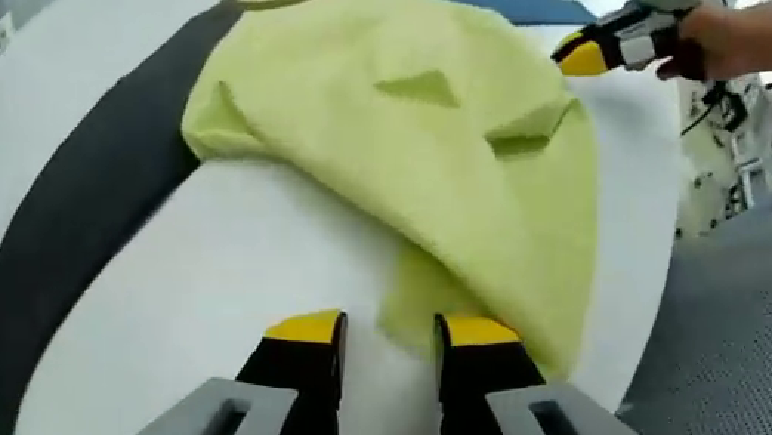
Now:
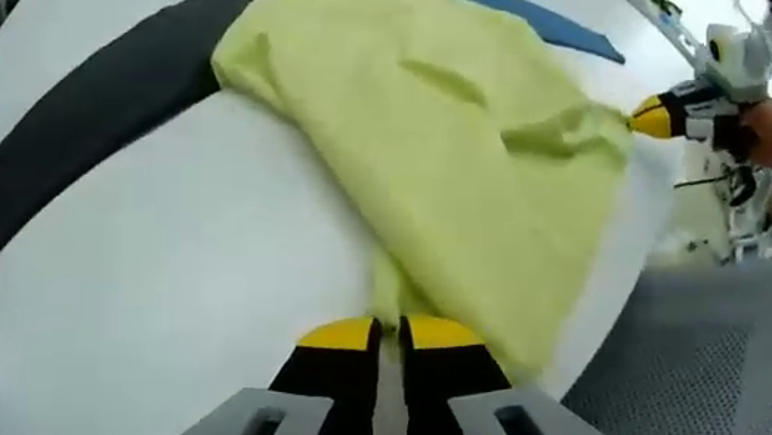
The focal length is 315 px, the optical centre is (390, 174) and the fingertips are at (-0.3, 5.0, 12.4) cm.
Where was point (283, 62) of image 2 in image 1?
[261, 109]
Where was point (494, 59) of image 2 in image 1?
[469, 56]
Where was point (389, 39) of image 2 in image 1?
[362, 57]
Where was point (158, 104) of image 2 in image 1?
[149, 186]
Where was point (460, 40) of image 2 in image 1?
[432, 43]
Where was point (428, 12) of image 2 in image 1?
[396, 20]
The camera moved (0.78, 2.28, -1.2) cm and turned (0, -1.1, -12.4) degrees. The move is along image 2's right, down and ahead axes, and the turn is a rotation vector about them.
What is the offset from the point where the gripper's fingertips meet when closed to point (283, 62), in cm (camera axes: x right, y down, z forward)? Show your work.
Same point in image 1: (261, 109)
Lens distortion: too large to triangulate
Depth: about 18.1 cm
Right of the camera: about -6.8 cm
Down from the camera: about -7.0 cm
From the fingertips = (right, down, depth) - fingertips = (-6.8, -7.0, 18.1) - (-0.3, 5.0, 12.4) = (-6.5, -12.0, 5.7) cm
Would closing now pinch that exact spot? no
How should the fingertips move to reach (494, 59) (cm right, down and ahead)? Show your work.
Same point in image 1: (469, 56)
Lens distortion: too large to triangulate
Depth: about 25.1 cm
Right of the camera: about 9.1 cm
Down from the camera: about -9.9 cm
From the fingertips = (right, down, depth) - fingertips = (9.1, -9.9, 25.1) - (-0.3, 5.0, 12.4) = (9.4, -14.9, 12.7) cm
Would closing now pinch that exact spot? no
